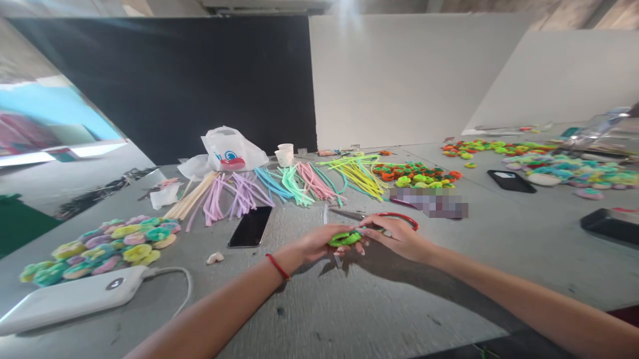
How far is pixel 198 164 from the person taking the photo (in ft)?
2.330

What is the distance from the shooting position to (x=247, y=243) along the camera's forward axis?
340mm

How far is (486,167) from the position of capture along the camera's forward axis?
619 millimetres

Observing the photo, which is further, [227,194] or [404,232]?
[227,194]

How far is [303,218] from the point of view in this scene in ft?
1.337

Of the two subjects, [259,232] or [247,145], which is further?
[247,145]

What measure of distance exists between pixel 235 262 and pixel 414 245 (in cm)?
33.1

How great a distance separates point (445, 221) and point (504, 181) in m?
0.370

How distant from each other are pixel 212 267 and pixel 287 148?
0.600m

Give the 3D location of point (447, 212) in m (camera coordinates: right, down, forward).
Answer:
(0.333, 0.110, 0.401)

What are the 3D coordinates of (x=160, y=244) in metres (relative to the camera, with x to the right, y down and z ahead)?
(-0.350, 0.190, 0.348)

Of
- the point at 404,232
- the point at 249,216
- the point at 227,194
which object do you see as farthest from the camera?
the point at 227,194

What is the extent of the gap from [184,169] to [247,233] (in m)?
0.600

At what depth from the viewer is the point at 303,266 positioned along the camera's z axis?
0.962 ft

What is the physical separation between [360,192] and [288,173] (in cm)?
28.5

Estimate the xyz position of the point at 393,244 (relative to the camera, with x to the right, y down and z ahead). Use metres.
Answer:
(0.123, 0.139, 0.257)

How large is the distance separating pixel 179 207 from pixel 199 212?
7.5 centimetres

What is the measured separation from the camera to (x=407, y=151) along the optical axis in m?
0.808

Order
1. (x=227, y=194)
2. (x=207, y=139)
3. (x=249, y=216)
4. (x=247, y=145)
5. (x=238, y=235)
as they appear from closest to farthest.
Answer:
(x=238, y=235)
(x=249, y=216)
(x=227, y=194)
(x=207, y=139)
(x=247, y=145)

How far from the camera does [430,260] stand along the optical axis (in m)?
0.236

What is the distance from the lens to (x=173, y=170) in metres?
0.717

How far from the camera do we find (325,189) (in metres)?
0.504

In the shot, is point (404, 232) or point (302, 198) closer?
point (404, 232)
